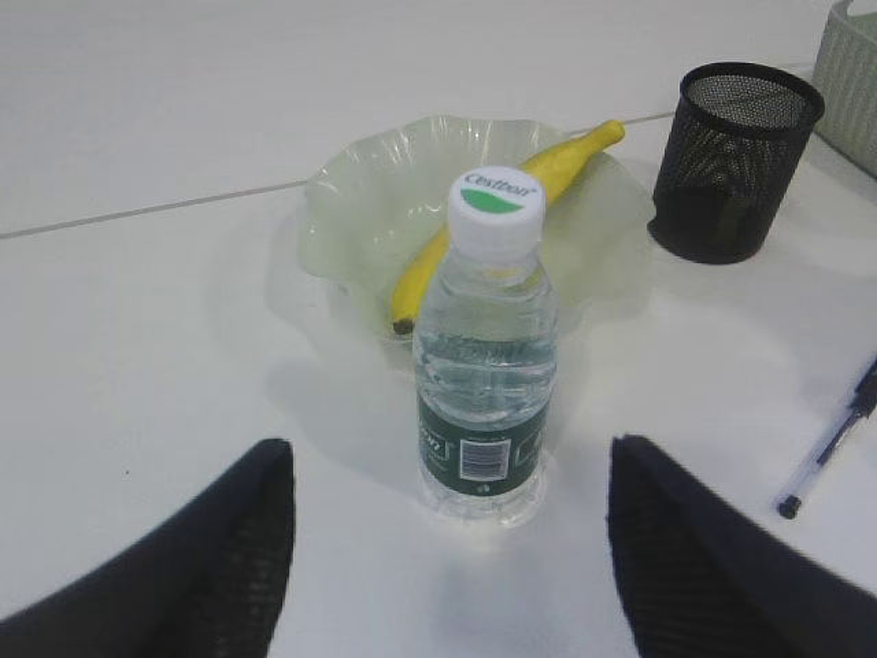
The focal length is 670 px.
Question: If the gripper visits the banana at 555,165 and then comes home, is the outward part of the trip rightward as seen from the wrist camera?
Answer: yes

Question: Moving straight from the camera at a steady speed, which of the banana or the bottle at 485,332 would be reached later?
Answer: the banana

